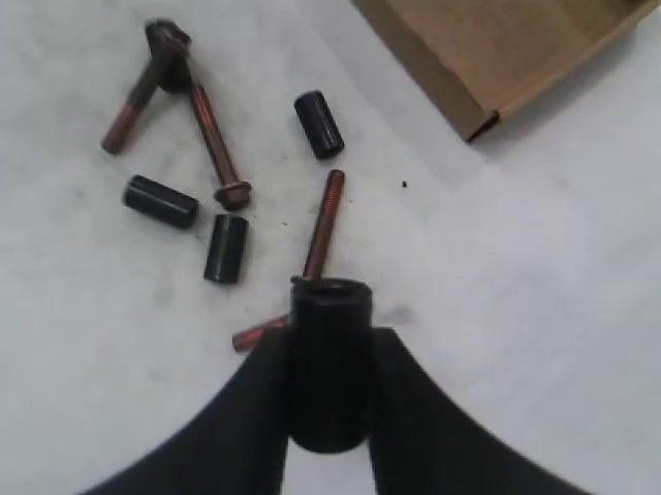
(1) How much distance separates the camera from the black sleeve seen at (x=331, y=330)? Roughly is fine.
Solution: 10 cm
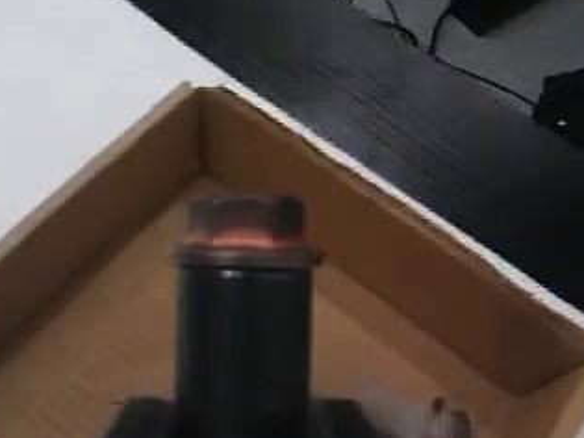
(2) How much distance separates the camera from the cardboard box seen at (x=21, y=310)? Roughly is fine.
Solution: 29 cm
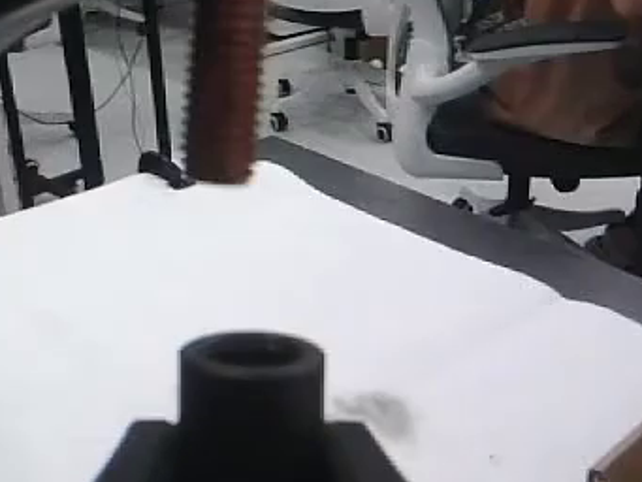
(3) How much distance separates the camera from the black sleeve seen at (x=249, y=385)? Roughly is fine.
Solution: 10 cm
